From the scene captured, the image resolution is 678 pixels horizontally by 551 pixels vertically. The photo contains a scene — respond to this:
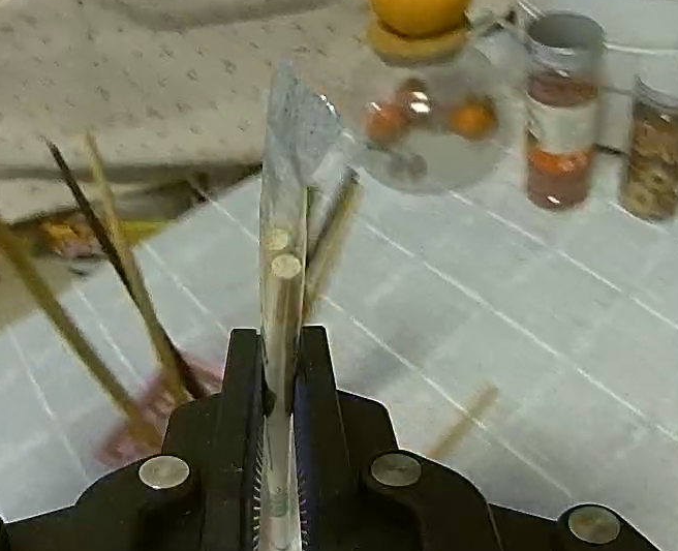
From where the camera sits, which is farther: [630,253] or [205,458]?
[630,253]

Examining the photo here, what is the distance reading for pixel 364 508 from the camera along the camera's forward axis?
0.079 metres

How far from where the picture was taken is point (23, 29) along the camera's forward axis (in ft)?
2.103

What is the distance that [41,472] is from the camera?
404 mm

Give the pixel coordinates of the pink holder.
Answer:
(153, 404)

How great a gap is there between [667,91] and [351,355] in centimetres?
28.8

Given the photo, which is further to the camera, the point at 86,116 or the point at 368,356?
the point at 86,116

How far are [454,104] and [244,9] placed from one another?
0.307 meters

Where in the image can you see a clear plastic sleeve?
(285,181)

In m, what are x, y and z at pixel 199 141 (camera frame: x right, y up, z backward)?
(-0.167, 0.160, -0.740)

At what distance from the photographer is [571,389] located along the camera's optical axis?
393 millimetres

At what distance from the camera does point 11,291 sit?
35.33 inches

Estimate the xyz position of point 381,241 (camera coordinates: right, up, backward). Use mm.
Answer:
(34, 26, -501)

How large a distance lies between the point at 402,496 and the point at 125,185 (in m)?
0.775

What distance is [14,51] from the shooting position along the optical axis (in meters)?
0.656

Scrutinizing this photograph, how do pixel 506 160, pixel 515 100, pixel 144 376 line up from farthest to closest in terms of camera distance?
pixel 515 100
pixel 506 160
pixel 144 376

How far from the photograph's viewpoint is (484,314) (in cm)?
44.2

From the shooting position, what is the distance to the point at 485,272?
0.466 meters

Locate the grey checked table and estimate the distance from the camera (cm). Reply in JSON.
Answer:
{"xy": [587, 388], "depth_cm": 39.0}

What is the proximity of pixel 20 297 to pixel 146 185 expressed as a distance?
0.979 feet
